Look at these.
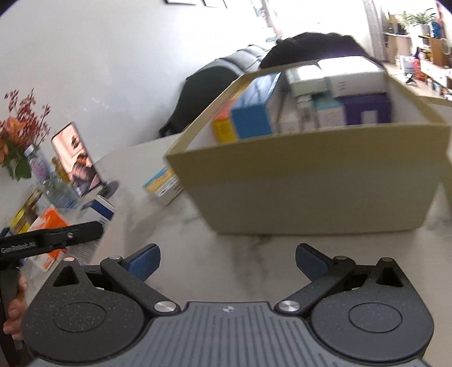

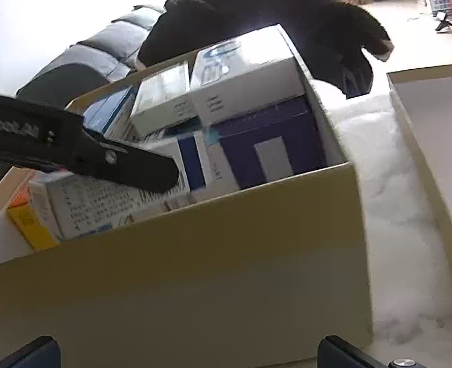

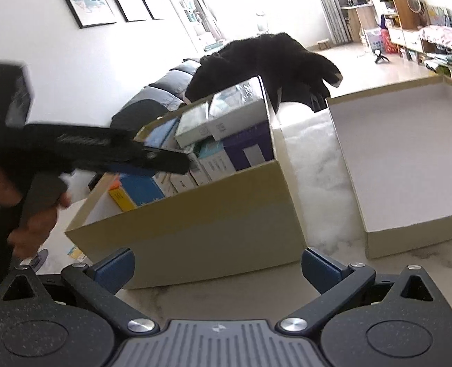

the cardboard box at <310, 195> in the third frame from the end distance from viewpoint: 16 centimeters
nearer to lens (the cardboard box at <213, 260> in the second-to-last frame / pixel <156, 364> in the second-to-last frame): The cardboard box at <213, 260> in the second-to-last frame
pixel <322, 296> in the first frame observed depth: 6 centimeters
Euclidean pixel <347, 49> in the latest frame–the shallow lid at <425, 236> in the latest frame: 446 centimeters
